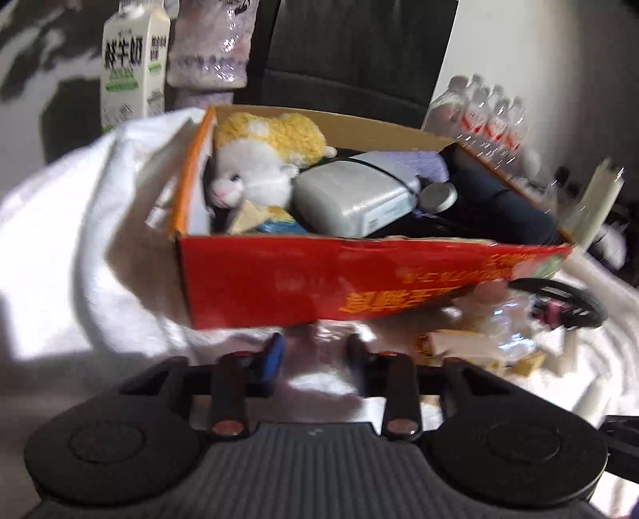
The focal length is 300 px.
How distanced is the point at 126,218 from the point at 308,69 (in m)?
0.320

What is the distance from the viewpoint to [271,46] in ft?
1.038

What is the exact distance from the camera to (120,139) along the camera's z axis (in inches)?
7.65

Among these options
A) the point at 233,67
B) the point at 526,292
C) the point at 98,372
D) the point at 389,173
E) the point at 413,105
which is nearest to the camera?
the point at 98,372

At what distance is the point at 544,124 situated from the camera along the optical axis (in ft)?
1.685

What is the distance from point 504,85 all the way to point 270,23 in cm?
49.1

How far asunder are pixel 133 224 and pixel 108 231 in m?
0.020

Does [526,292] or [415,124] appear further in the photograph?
[415,124]

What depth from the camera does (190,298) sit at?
0.448ft

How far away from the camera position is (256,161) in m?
0.212

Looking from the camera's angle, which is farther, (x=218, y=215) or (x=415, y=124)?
(x=415, y=124)

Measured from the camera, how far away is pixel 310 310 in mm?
164

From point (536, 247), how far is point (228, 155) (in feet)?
0.811

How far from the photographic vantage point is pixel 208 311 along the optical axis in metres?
0.146

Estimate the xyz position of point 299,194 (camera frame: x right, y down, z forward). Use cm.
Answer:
(-1.3, -5.4, 21.5)

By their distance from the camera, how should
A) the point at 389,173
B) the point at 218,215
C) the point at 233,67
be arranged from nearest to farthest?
the point at 218,215
the point at 389,173
the point at 233,67

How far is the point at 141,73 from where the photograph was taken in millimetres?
259

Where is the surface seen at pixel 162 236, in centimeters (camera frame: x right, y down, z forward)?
(-11.0, -2.2, 19.2)

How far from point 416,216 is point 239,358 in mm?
203

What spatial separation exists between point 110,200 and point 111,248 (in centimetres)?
4.1

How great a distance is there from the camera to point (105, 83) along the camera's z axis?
0.828ft

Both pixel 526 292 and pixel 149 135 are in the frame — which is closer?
pixel 526 292

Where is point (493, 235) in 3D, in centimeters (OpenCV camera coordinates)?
(15.9, -2.9, 23.4)
